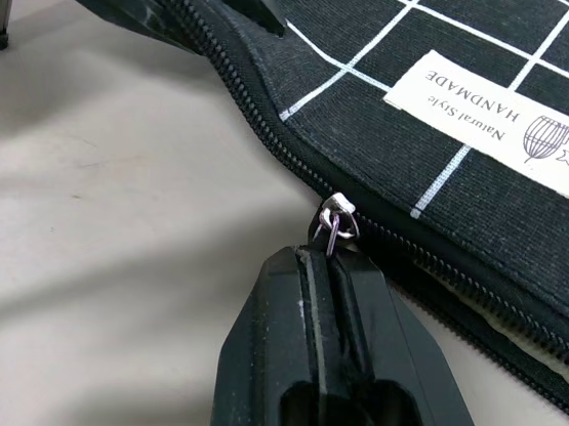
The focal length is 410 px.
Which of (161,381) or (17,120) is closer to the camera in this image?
(161,381)

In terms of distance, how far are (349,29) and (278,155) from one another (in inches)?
1.90

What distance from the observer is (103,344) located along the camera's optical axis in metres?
0.097

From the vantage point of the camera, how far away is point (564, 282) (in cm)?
8.9

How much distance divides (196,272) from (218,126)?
0.156 ft

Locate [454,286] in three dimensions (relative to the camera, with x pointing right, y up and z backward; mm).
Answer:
(39, -17, -92)

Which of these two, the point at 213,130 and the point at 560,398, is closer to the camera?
the point at 560,398

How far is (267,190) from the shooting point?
4.47 inches

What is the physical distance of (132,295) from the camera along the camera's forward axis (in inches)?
4.04

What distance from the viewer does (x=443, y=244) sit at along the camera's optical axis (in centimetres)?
9.1

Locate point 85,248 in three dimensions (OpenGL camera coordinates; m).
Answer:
(-0.054, -0.010, -0.108)

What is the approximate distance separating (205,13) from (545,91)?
0.330 ft

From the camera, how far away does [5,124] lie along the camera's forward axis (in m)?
0.127

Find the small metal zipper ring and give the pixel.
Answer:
(333, 220)

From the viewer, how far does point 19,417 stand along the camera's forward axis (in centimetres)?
8.9

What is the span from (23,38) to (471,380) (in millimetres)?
178

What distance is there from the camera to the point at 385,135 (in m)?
0.104

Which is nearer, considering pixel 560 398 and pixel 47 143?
pixel 560 398
